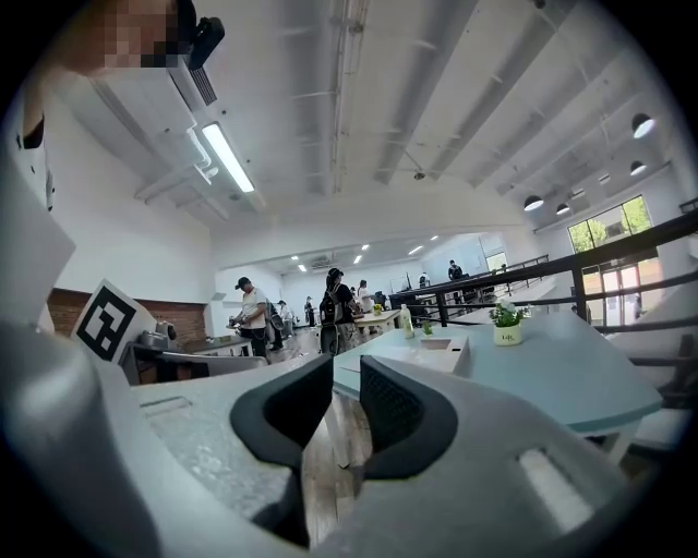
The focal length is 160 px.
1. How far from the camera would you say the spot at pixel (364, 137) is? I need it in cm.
Looks like 234 centimeters.
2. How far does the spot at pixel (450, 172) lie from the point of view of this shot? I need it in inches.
Depth: 138 inches.
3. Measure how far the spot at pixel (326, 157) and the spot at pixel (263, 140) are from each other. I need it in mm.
approx 1113 millimeters
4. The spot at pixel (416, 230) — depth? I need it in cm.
Somewhere near 350 centimeters.
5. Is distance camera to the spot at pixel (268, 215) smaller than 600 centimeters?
yes
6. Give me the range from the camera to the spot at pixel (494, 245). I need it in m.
I'd say 4.44 meters.
